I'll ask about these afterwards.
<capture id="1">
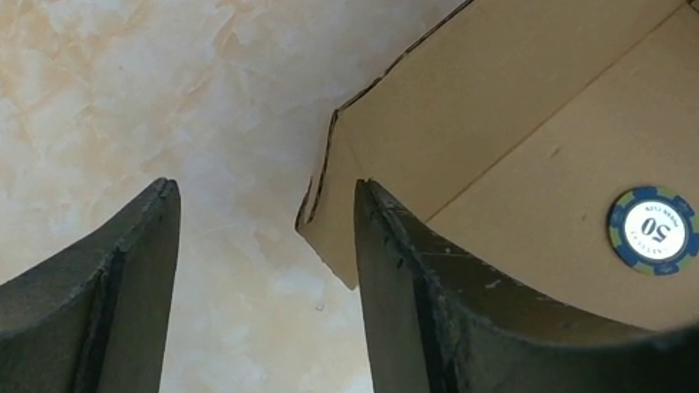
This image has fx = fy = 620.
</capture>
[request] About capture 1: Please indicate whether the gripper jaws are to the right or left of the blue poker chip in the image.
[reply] left
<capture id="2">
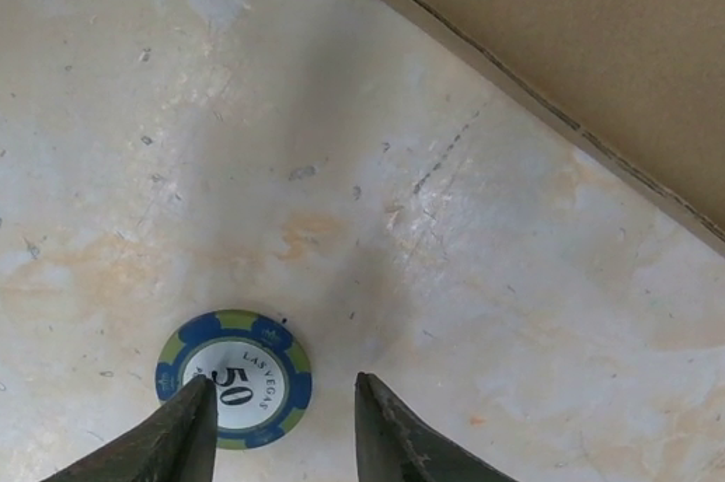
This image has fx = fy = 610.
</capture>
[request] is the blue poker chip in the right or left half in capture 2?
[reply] left
